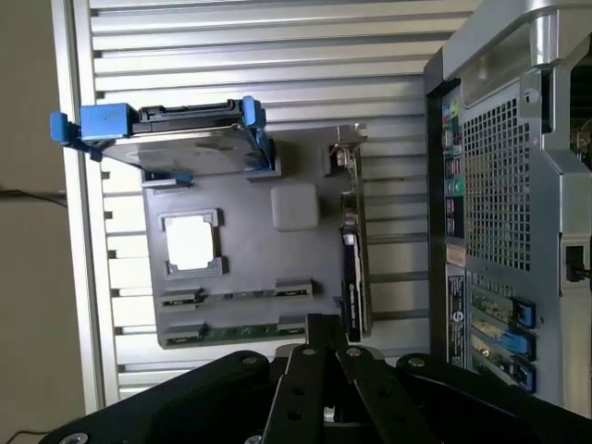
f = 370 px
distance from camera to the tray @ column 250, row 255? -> 36.1 centimetres
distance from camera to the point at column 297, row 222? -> 22.2 centimetres
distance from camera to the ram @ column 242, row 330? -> 35.6 centimetres
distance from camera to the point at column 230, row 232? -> 36.0 centimetres
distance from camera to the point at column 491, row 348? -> 30.2 centimetres
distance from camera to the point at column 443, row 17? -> 36.4 centimetres
